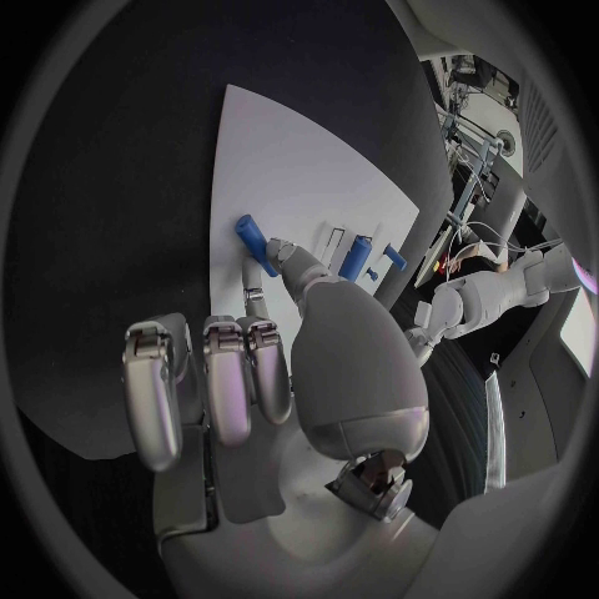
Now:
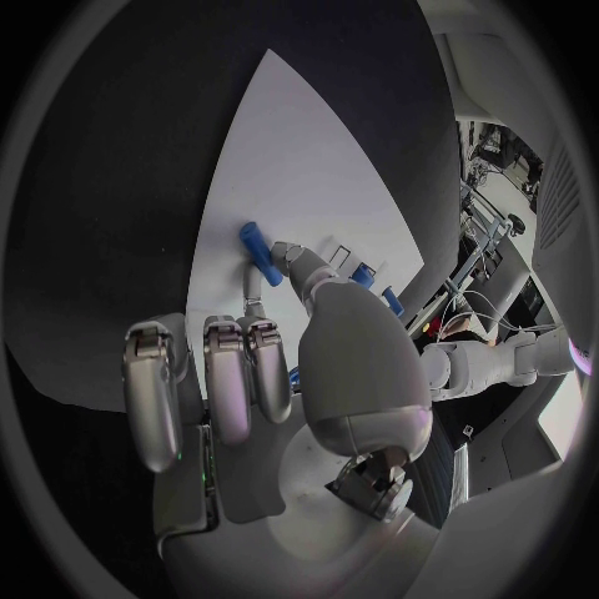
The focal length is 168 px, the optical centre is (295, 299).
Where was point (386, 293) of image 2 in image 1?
[387, 251]
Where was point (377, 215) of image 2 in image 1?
[362, 186]
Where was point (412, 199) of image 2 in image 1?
[393, 157]
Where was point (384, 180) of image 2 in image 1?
[363, 152]
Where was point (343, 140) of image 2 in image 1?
[316, 134]
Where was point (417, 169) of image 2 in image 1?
[392, 128]
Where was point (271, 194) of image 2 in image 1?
[262, 209]
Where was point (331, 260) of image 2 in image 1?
[328, 242]
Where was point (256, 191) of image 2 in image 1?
[249, 213]
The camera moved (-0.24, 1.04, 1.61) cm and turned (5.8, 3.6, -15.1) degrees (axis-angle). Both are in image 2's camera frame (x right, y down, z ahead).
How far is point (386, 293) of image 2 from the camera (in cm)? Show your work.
In image 1: (387, 251)
Lens distortion: too large to triangulate
Depth ≈ 26.7 cm
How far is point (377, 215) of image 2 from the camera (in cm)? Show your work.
In image 1: (362, 186)
Lens distortion: too large to triangulate
Depth ≈ 16.1 cm
